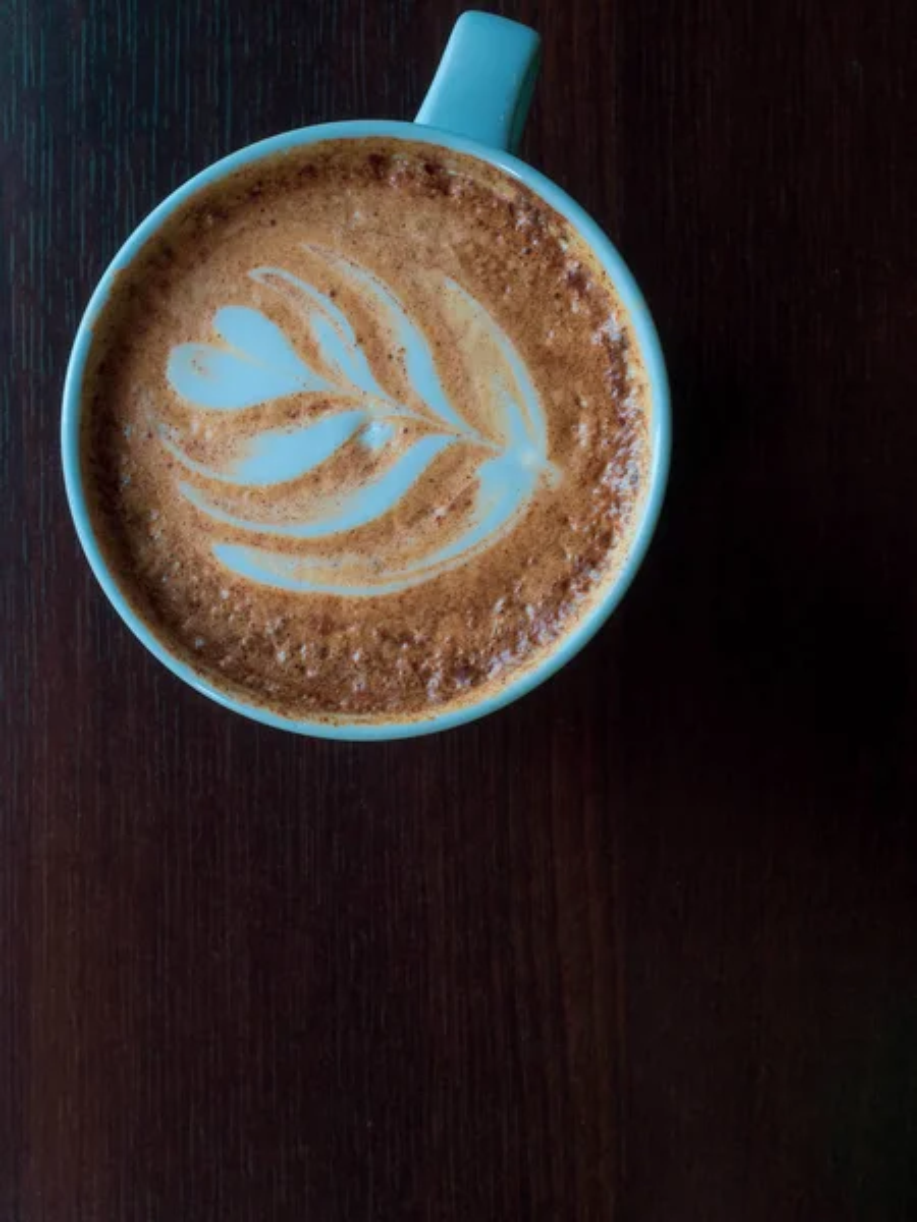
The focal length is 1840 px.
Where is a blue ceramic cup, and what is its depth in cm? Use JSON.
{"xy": [471, 129], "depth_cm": 28.7}
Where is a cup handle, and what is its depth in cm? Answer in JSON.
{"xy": [483, 80], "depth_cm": 28.5}
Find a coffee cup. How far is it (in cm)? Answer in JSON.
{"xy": [465, 135], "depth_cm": 28.7}
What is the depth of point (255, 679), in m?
0.30
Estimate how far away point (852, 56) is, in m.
0.33
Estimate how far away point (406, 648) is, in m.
0.30
